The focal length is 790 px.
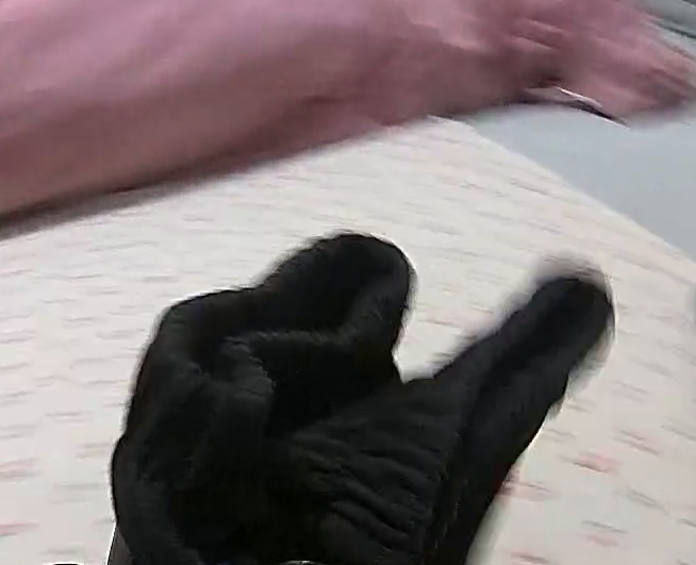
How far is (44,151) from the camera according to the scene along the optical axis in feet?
2.040

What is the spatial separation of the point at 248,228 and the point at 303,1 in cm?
26.5

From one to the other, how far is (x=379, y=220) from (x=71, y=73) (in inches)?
11.38

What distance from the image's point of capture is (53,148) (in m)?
0.625

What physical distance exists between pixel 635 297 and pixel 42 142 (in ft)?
1.556

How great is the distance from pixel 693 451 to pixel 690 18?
0.975 meters

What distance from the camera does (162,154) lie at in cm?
68.0

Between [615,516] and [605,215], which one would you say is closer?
[615,516]

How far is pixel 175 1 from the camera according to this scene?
0.683m

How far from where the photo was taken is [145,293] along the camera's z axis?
1.677ft

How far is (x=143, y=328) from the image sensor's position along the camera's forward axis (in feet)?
1.528

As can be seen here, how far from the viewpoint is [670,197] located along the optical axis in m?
0.583

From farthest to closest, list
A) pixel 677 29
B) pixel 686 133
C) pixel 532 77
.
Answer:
pixel 677 29, pixel 532 77, pixel 686 133

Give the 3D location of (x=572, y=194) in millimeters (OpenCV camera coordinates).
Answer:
(177, -70, 600)

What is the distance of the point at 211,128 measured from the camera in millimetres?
694

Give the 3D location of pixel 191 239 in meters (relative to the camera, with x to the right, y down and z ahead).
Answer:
(-0.118, -0.033, 0.587)

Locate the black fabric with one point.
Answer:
(277, 426)

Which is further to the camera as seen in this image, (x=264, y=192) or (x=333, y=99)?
(x=333, y=99)
